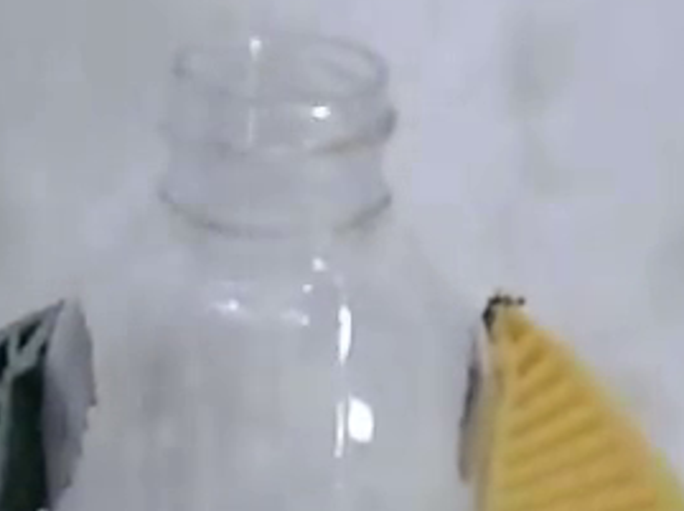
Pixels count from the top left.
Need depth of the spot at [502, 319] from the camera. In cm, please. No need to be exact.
Roughly 14 centimeters.

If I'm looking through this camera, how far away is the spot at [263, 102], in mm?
It's about 155 millimeters away.

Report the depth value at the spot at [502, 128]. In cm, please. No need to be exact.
The depth is 16 centimeters.

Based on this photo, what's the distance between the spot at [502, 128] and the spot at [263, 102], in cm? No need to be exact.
Approximately 3 centimeters.

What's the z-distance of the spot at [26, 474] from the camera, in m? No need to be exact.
Approximately 0.12 meters.

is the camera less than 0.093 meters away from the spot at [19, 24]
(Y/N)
N.

